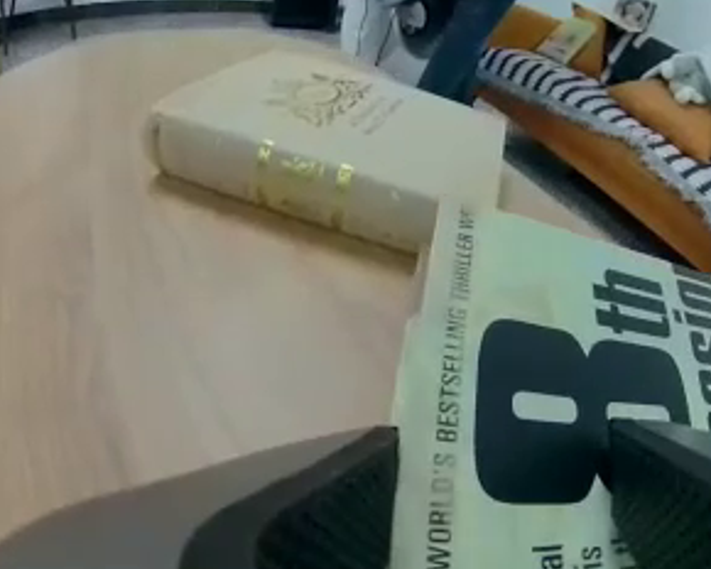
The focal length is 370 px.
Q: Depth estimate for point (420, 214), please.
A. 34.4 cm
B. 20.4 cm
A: B.
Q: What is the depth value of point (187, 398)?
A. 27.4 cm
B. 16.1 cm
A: B.
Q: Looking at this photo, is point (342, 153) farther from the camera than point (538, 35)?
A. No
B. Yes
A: A.
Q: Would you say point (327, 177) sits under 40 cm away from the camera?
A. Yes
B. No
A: A.
